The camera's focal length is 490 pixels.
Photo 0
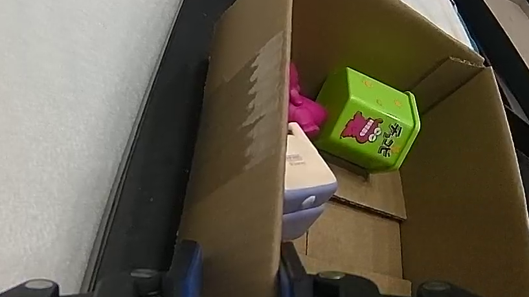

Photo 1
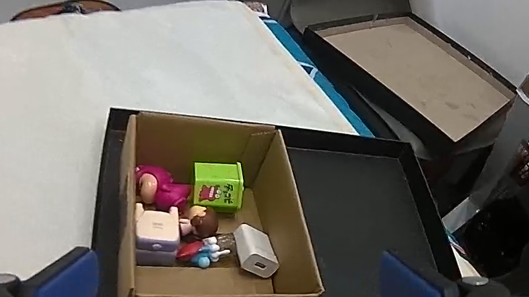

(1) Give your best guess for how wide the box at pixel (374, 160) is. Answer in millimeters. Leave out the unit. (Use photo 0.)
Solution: 64
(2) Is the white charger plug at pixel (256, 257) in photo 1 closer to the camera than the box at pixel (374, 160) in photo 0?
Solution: no
